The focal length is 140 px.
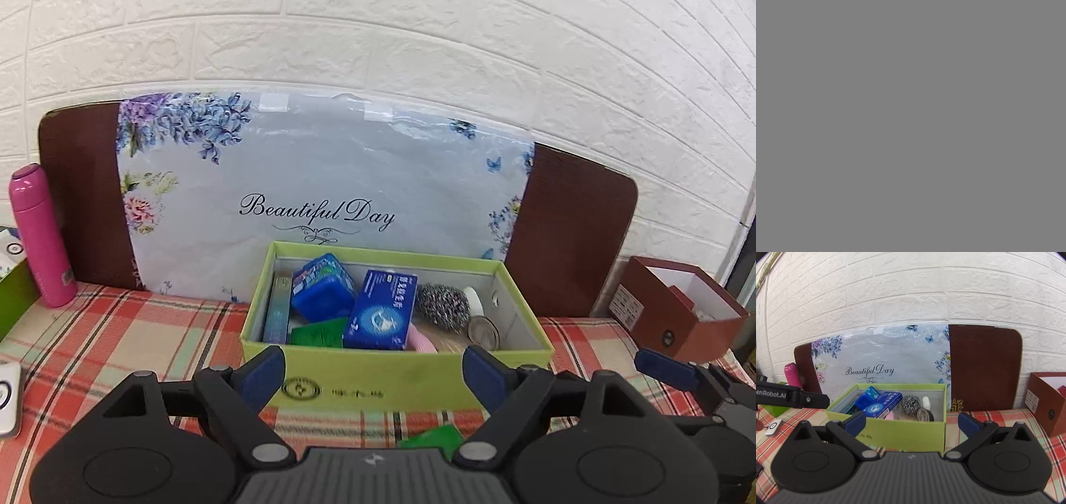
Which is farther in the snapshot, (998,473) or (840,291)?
(840,291)

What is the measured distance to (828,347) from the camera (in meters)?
0.417

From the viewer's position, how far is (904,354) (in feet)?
1.228

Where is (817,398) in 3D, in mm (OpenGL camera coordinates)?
(-103, -23, -134)

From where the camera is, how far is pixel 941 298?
1.069ft

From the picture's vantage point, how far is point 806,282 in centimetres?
36.8

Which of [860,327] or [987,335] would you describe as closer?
[987,335]

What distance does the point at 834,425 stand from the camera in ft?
0.260

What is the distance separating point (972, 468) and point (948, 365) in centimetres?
33.1

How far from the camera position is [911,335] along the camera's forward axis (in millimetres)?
354

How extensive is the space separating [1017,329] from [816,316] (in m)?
0.663

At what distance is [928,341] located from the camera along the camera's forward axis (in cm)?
35.0

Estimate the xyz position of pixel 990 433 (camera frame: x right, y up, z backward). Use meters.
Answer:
(0.047, -0.033, -0.071)

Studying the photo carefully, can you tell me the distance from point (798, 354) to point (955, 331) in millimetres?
613

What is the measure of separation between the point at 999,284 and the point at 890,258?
0.313m

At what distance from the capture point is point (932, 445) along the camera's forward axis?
9.98 inches

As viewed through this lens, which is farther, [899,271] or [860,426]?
[899,271]

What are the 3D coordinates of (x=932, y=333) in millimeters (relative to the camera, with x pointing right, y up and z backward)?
(52, 108, -342)

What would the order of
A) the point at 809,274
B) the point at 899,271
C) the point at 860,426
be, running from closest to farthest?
1. the point at 860,426
2. the point at 899,271
3. the point at 809,274

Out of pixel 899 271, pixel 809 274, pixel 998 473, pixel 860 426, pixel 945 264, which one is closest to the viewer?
pixel 998 473

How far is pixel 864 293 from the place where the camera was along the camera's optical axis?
0.358 meters

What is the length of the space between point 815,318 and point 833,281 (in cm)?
15.2

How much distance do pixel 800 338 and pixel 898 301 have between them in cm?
45.6
